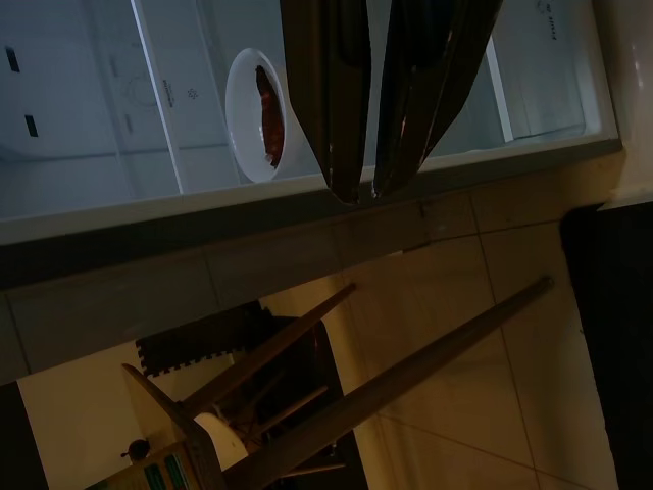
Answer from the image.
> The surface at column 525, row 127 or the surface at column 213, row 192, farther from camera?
the surface at column 525, row 127
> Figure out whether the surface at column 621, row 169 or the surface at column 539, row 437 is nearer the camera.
the surface at column 621, row 169
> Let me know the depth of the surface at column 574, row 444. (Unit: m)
about 0.870 meters
